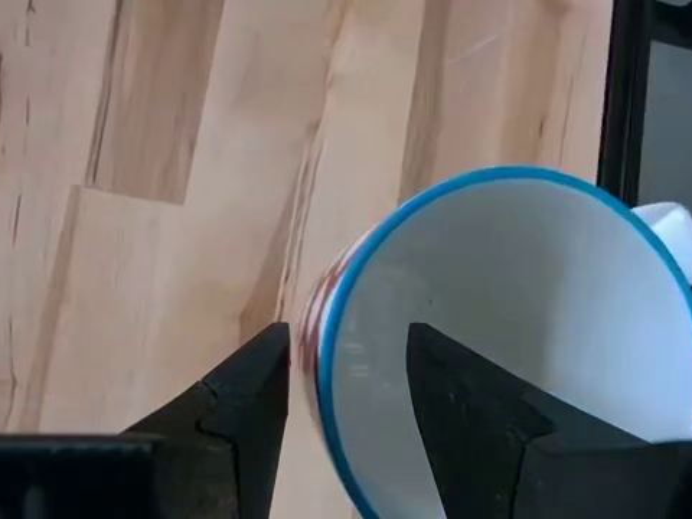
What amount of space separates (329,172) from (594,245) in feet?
0.384

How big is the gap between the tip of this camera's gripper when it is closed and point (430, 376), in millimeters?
23

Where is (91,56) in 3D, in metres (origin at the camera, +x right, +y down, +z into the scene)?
(-0.104, -0.083, 0.183)

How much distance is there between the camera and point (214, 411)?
0.064 meters

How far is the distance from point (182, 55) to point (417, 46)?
10.4cm

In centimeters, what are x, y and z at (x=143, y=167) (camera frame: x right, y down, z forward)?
(-8.2, -3.7, 18.3)

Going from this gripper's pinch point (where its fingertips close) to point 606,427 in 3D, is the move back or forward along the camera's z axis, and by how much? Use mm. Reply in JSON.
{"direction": "back", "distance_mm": 45}

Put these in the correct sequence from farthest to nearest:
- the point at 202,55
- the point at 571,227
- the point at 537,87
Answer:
1. the point at 537,87
2. the point at 202,55
3. the point at 571,227

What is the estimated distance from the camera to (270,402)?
2.99 inches

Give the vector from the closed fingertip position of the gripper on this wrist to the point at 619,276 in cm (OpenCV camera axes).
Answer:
(5.8, -1.6, -0.3)

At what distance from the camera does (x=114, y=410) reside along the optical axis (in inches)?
6.79

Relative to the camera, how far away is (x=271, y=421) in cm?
7.8

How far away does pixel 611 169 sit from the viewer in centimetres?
22.9

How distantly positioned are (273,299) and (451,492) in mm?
119

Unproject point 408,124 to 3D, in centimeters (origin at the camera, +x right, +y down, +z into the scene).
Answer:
(2.7, -6.0, 21.0)

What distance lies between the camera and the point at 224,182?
190 millimetres

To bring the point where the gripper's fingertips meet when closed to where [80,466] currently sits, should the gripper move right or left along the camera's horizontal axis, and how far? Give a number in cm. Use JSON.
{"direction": "left", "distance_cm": 2.2}

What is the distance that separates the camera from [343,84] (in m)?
0.206

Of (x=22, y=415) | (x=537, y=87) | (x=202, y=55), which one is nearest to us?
(x=22, y=415)

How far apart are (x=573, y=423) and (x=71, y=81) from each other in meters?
0.206

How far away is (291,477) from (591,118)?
8.38 inches

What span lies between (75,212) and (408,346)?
0.145 m

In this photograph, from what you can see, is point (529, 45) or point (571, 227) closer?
point (571, 227)

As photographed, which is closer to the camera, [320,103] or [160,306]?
[160,306]

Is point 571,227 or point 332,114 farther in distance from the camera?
point 332,114

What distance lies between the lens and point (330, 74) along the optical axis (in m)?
0.205

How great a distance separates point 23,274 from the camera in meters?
0.170
